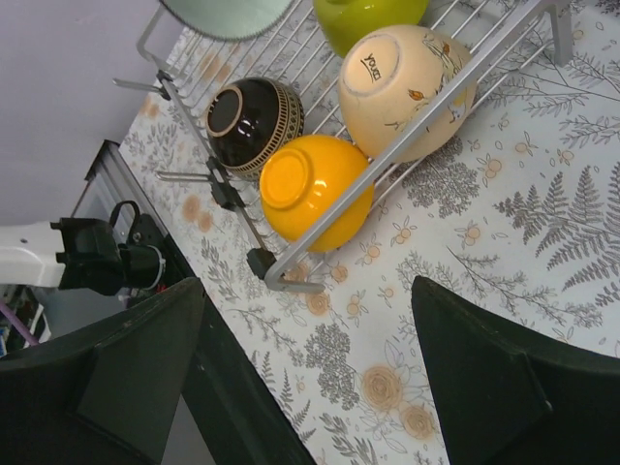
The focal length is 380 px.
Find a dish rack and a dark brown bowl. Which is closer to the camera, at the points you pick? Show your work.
Dish rack: at (201, 68), depth ≈ 58.5 cm
Dark brown bowl: at (255, 113), depth ≈ 36.4 cm
Compare the depths: 36.4 < 58.5
Closer: dark brown bowl
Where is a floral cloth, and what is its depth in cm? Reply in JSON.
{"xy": [507, 217], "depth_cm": 31.1}
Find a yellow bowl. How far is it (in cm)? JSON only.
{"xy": [306, 174], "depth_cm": 30.7}
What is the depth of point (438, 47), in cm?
27.3
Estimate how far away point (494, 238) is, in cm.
31.4
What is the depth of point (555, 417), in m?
0.062
